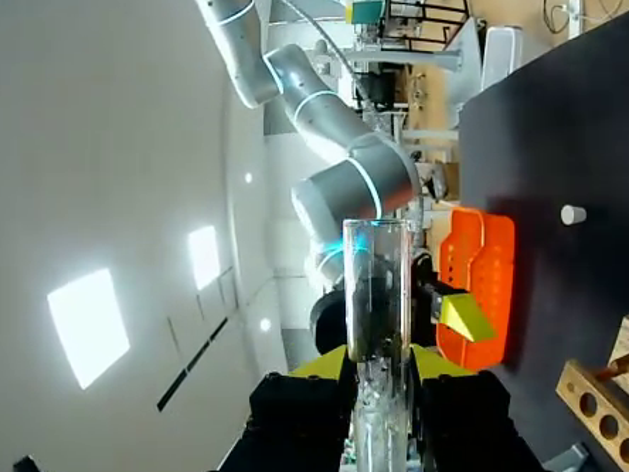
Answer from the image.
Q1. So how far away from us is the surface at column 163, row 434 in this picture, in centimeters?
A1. 182.4 cm

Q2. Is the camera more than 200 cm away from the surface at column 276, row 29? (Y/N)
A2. Y

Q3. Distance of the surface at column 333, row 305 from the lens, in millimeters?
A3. 264 mm

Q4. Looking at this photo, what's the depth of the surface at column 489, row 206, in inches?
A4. 19.1 in

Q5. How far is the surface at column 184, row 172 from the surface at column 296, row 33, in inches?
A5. 159.1 in

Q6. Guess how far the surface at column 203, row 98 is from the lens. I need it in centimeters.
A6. 308.1 cm

